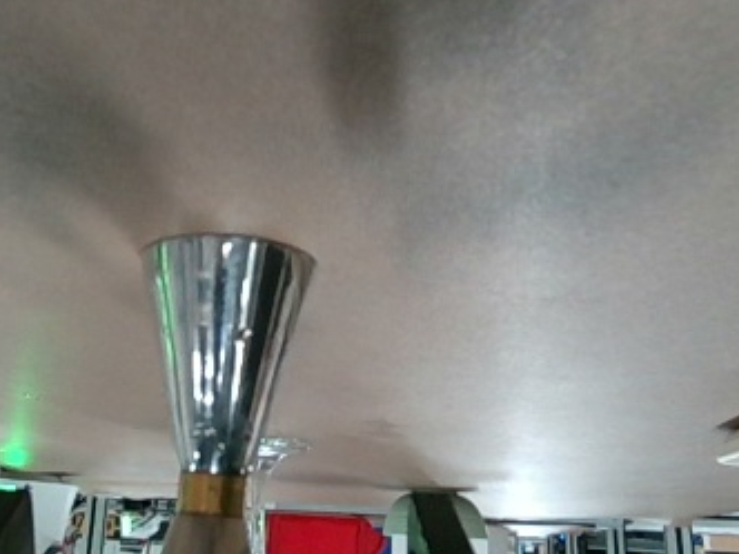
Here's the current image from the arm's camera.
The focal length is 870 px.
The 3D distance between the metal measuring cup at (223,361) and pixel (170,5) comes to 96 mm.
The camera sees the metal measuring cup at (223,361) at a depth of 182 mm.
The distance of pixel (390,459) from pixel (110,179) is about 583 mm.
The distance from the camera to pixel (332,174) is 149 mm.
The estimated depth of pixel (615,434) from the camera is 497 mm.
